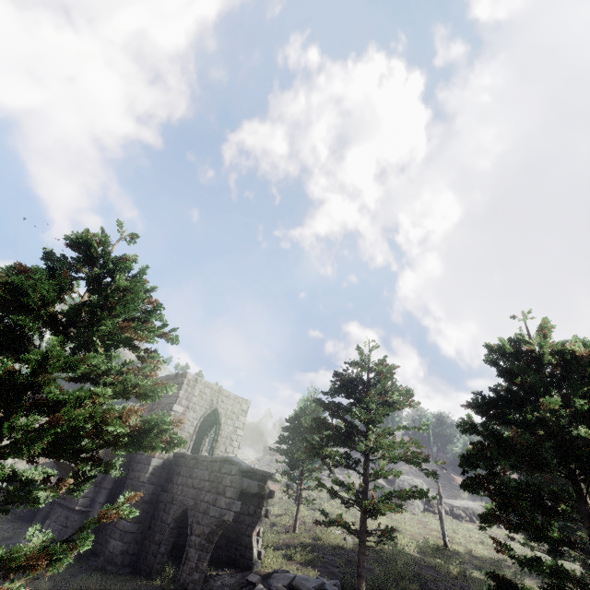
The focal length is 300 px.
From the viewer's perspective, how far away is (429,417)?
7369cm

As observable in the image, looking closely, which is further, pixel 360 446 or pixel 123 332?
pixel 360 446

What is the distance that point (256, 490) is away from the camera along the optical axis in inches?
603

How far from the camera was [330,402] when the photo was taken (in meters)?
17.0

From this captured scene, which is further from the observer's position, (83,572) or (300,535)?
(300,535)

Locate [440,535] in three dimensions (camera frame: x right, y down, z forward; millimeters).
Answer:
(13135, 21725, 26688)

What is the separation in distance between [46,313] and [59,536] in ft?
54.1

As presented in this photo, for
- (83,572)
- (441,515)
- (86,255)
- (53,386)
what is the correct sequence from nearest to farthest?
(53,386)
(86,255)
(83,572)
(441,515)

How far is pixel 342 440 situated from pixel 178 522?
895 cm

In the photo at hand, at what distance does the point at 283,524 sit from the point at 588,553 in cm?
2105

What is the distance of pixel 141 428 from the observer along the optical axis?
600 centimetres

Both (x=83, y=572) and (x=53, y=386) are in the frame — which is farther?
(x=83, y=572)

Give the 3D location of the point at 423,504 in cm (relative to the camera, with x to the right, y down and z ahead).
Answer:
(1719, 2804, 3944)

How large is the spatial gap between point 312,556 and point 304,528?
531cm

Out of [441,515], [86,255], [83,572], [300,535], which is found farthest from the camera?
[441,515]

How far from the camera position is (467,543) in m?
26.3

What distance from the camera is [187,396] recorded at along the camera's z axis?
18.8m

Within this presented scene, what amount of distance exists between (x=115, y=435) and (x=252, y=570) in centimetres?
1267

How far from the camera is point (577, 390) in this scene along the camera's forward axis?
7.51m

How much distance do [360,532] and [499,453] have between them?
8.70 metres

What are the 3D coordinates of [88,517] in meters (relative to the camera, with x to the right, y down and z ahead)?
(-10.85, 11.67, 15.47)

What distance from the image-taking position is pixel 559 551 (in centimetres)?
625

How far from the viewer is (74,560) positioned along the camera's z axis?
1438 cm
